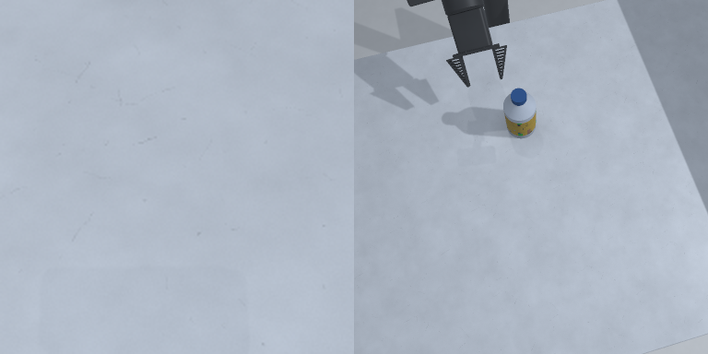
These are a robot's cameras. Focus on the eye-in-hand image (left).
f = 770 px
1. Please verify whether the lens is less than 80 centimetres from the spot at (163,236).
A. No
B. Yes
B. Yes
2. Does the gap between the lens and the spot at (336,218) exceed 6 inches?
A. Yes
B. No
A. Yes
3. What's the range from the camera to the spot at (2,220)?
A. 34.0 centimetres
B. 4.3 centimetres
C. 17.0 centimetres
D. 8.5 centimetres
A. 34.0 centimetres
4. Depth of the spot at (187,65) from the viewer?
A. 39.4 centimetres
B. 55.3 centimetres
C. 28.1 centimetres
A. 39.4 centimetres
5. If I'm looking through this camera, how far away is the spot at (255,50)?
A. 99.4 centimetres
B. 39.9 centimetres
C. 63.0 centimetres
B. 39.9 centimetres
